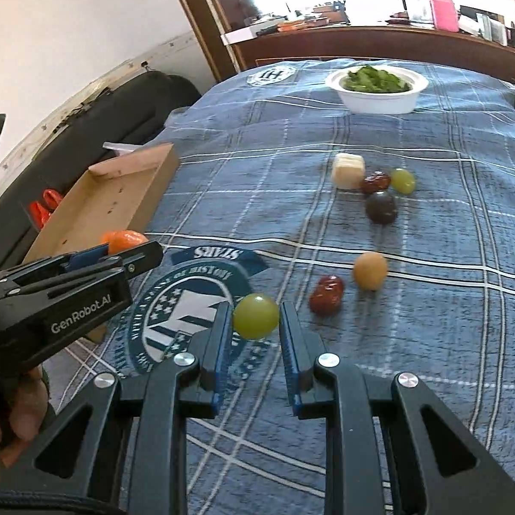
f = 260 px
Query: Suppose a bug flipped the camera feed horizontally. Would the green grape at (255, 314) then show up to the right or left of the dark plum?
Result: right
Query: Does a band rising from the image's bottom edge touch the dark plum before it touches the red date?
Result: no
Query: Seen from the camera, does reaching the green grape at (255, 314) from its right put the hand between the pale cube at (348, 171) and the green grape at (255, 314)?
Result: yes
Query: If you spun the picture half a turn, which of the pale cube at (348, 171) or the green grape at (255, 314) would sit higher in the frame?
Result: the green grape
